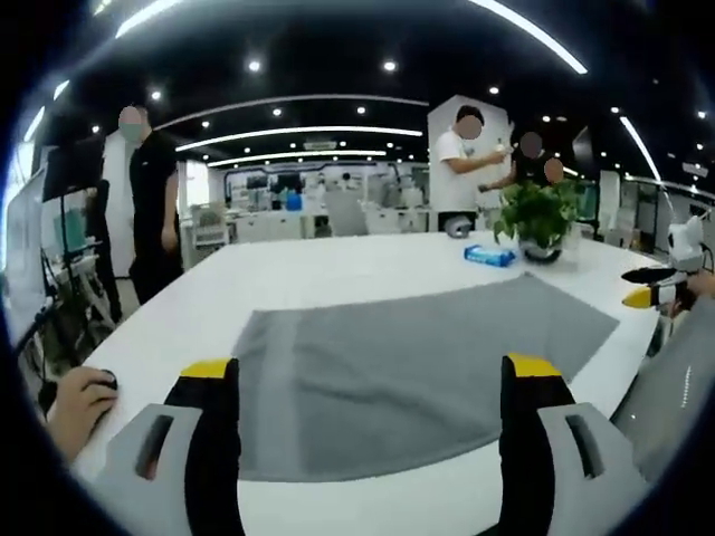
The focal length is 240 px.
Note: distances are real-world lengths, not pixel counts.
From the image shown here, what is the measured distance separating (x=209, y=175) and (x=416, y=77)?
5.56m

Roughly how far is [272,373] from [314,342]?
0.09m

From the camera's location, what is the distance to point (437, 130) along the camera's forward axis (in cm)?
376.1

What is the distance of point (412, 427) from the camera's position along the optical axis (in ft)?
0.60

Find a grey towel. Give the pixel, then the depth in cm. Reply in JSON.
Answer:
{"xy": [412, 363], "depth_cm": 28.0}

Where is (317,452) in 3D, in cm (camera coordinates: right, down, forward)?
(-4.3, 16.9, 15.3)

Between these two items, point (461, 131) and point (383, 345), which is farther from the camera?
point (461, 131)

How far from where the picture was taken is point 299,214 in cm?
262.4

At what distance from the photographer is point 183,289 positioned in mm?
491

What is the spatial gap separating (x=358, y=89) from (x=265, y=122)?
85.86 inches

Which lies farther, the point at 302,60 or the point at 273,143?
the point at 273,143

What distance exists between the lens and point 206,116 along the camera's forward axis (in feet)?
10.12

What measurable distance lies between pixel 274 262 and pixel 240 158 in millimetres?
6119

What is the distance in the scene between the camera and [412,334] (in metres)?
0.35

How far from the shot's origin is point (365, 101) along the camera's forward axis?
12.251 ft

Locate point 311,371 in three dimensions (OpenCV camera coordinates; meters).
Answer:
(-0.069, 0.138, 0.265)

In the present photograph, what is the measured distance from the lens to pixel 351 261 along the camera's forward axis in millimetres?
737

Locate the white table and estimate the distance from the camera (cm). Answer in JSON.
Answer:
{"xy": [314, 262], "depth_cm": 73.0}

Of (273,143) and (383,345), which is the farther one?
(273,143)
